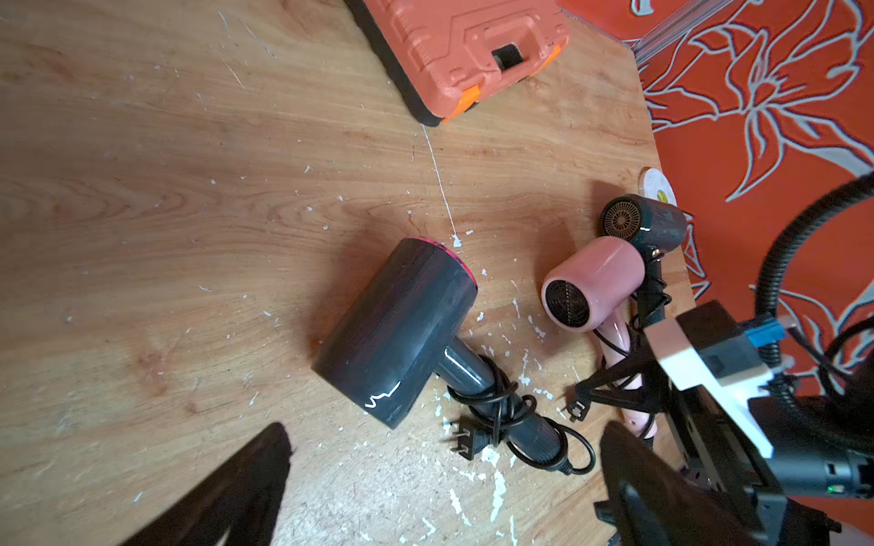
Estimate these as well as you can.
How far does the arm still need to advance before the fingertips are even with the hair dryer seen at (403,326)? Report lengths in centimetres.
9.8 cm
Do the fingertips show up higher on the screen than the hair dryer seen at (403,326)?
no
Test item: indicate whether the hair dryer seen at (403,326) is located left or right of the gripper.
left
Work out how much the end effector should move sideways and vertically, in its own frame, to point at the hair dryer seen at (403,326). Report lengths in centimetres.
left by 2.5 cm, down by 3.5 cm
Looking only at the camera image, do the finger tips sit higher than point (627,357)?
no
